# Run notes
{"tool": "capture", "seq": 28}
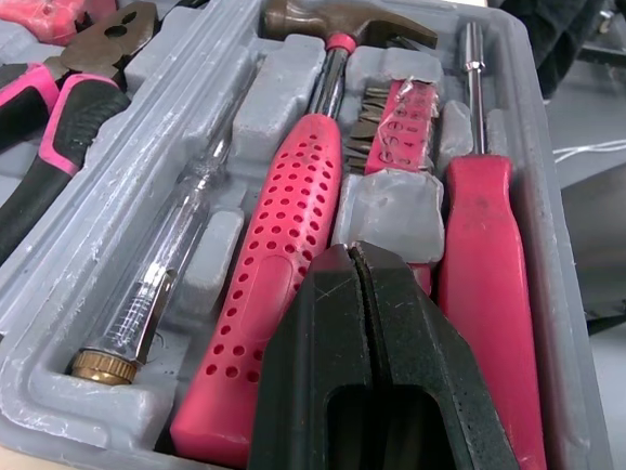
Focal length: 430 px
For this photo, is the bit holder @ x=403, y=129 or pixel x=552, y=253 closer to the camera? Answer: Pixel x=552, y=253.
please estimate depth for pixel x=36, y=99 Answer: About 14.1 centimetres.
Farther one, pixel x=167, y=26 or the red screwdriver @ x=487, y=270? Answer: Pixel x=167, y=26.
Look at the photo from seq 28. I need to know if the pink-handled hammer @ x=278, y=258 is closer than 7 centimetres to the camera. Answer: No.
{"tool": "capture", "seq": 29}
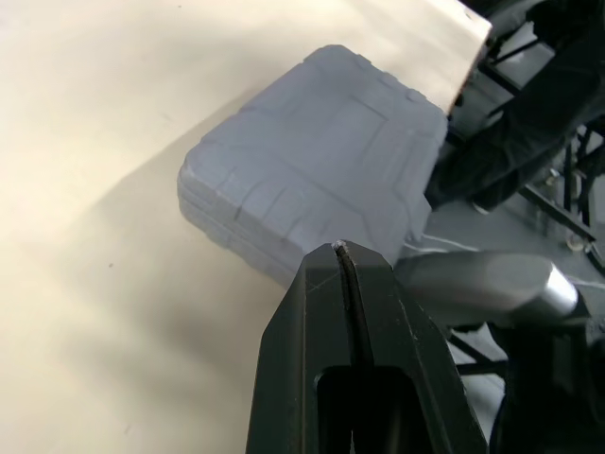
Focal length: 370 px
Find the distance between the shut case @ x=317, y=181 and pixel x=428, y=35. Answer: About 42.3 centimetres.
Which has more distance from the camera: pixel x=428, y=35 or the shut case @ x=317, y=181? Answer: Pixel x=428, y=35.
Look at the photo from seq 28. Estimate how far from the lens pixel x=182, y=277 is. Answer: About 10.9 centimetres.
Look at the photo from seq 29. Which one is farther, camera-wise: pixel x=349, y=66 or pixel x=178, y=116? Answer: Pixel x=349, y=66.
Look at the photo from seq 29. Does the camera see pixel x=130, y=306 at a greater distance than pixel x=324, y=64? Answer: No.
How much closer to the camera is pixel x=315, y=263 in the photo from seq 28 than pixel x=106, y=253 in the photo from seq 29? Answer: 9.0 centimetres.
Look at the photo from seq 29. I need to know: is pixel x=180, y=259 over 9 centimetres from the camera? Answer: Yes.
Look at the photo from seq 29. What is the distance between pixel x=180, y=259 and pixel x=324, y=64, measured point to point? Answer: About 18.0 centimetres.
